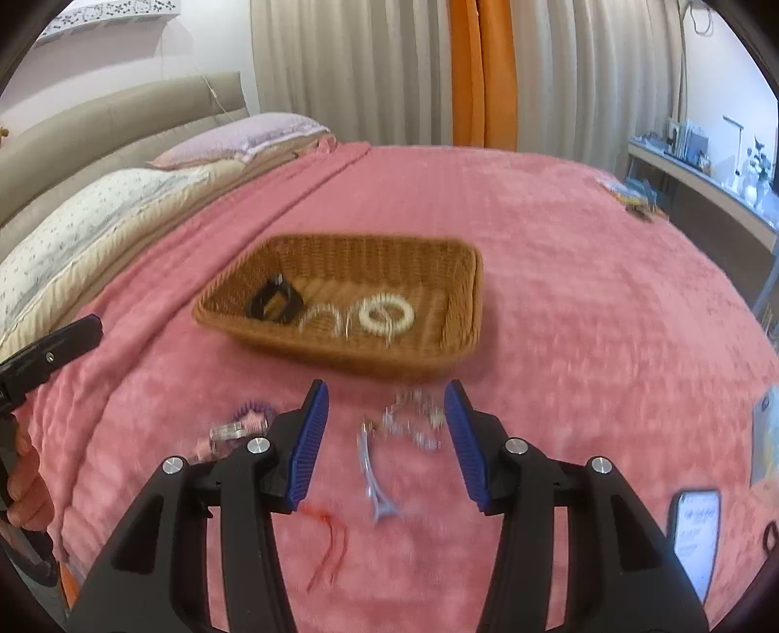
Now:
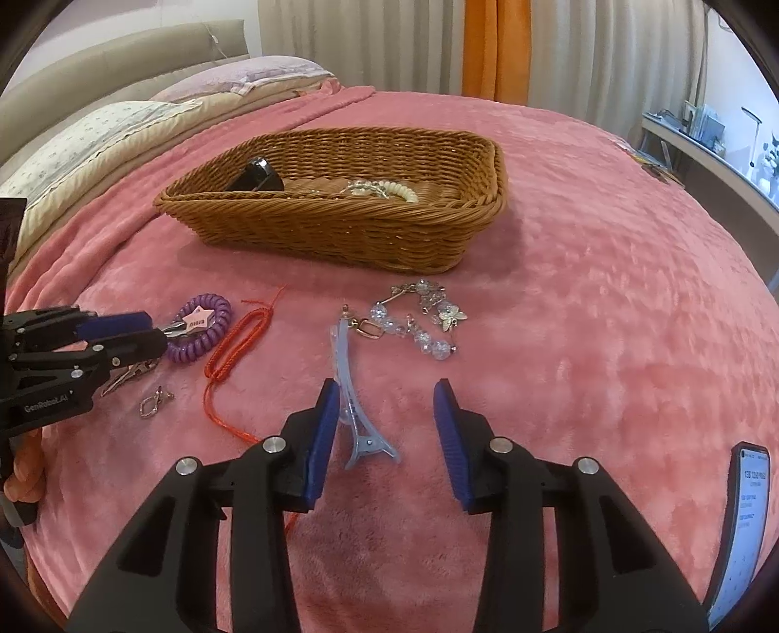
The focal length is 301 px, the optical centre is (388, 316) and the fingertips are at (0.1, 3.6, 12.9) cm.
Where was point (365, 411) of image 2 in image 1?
[381, 488]
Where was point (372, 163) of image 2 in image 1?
[374, 266]
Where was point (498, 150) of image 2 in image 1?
[479, 259]
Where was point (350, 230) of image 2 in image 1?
[363, 361]
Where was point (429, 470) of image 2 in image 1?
[424, 525]
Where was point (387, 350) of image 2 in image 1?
[394, 446]
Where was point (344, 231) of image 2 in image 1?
[359, 360]
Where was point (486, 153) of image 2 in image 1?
[469, 264]
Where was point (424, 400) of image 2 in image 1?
[421, 481]
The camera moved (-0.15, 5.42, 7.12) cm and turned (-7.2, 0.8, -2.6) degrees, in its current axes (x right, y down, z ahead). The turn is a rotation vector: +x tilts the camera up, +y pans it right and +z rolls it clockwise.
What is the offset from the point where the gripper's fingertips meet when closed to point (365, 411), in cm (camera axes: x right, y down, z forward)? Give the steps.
In image 1: (381, 488)
Lens distortion: too large to triangulate
Depth: about 13.1 cm
Right of the camera: about -1.1 cm
Down from the camera: about 4.3 cm
Offset = (right, down, depth) - fingertips = (-1.1, 4.3, 13.1) - (0.1, 3.6, 12.9) = (-1.2, 0.7, 0.2) cm
Between the fingers? yes
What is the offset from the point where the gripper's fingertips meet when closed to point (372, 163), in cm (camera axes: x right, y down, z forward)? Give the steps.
In image 1: (374, 266)
Lens distortion: too large to triangulate
Depth: about 28.7 cm
Right of the camera: about -1.7 cm
Down from the camera: about -16.1 cm
Offset = (right, down, depth) - fingertips = (-1.7, -16.1, 28.7) - (0.1, 3.6, 12.9) = (-1.8, -19.7, 15.8) cm
Between the fingers? no
